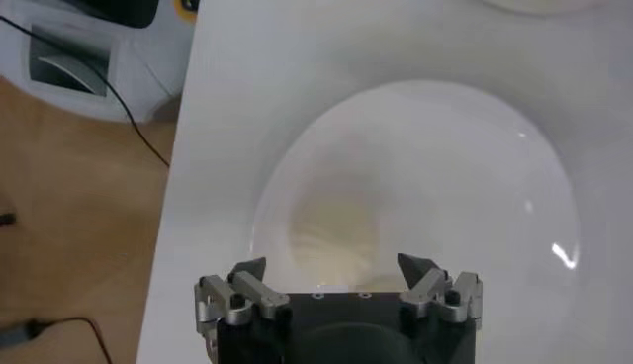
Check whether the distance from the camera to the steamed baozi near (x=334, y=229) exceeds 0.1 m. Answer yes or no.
yes

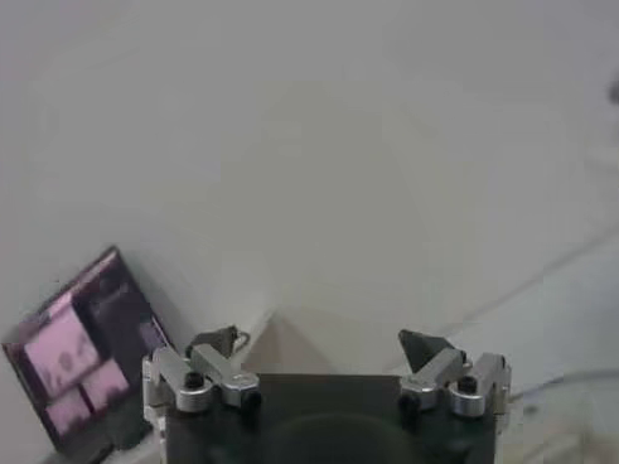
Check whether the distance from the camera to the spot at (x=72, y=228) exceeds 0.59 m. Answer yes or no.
yes

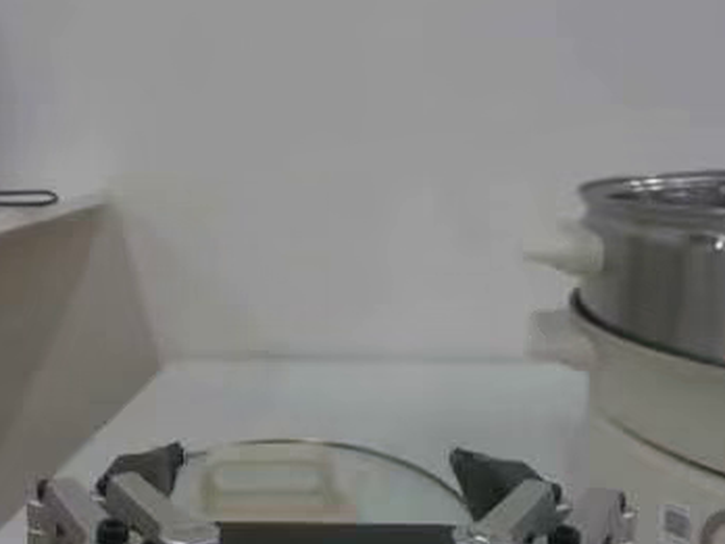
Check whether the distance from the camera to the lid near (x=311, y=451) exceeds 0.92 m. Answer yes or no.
no

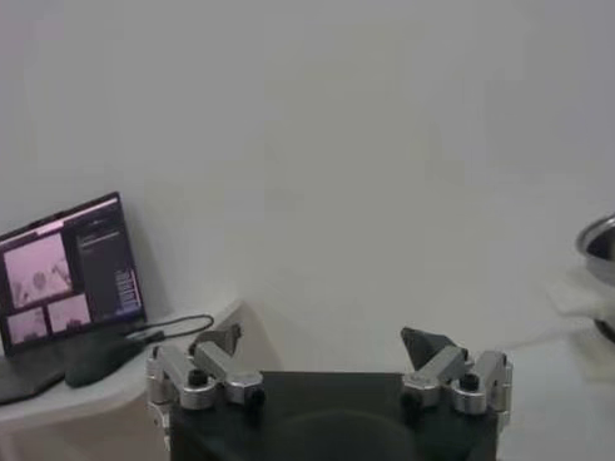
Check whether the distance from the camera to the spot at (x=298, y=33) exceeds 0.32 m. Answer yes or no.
yes

